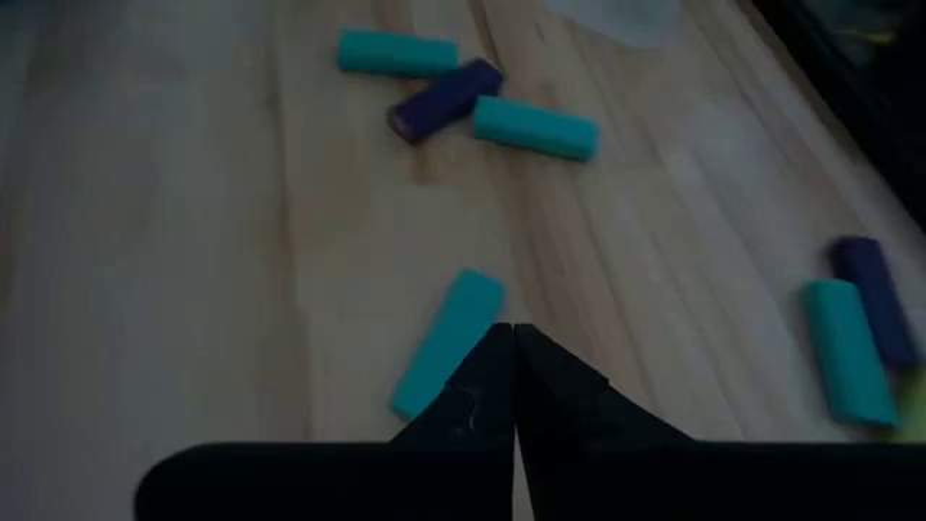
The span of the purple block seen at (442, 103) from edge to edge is 26 millimetres.
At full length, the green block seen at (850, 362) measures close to 75 millimetres.
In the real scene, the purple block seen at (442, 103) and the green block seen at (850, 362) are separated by 258 millimetres, point to point.
